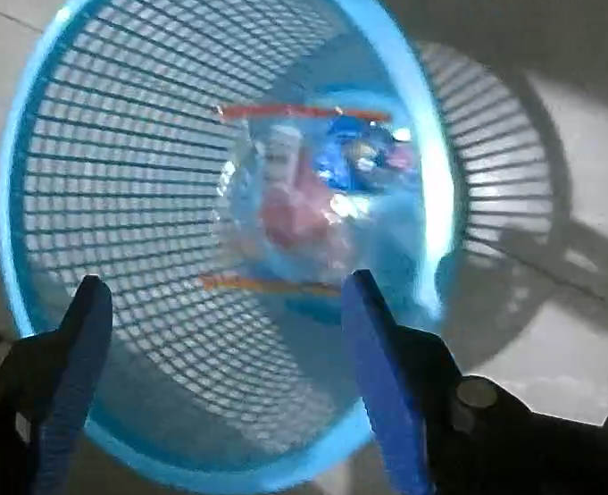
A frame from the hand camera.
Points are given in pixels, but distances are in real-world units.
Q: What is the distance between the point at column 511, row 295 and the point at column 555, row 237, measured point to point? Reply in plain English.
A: About 0.047 meters apart.
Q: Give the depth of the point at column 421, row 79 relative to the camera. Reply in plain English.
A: Looks like 0.173 meters.
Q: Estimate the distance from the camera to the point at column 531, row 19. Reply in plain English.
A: 0.314 meters or so.
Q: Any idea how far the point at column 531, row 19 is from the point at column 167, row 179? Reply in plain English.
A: 0.273 meters
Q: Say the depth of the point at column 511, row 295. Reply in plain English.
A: Estimated at 0.342 meters.
